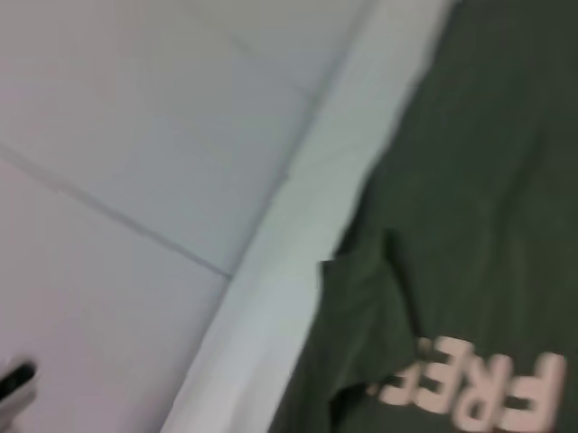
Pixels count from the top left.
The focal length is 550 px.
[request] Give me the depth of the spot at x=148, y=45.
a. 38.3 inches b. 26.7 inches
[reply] a. 38.3 inches
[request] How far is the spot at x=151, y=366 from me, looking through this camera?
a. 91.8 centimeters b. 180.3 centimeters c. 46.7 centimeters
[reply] a. 91.8 centimeters
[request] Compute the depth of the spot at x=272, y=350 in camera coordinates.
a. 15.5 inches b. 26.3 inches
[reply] b. 26.3 inches
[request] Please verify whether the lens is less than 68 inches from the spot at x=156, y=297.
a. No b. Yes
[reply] b. Yes
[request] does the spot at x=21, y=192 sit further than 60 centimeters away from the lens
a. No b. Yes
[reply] b. Yes
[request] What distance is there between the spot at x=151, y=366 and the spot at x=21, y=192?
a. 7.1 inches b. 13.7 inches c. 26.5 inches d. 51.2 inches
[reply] b. 13.7 inches
